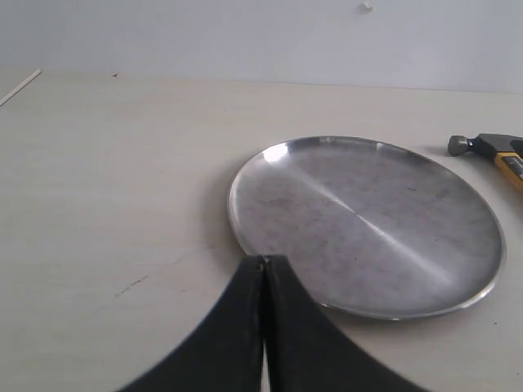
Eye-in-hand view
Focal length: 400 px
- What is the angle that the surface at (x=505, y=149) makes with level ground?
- 3°
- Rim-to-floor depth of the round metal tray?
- 1.3 cm
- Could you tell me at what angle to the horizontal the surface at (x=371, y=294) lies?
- 1°
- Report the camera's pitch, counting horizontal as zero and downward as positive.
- 38°
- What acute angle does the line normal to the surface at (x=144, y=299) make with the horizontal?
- 90°
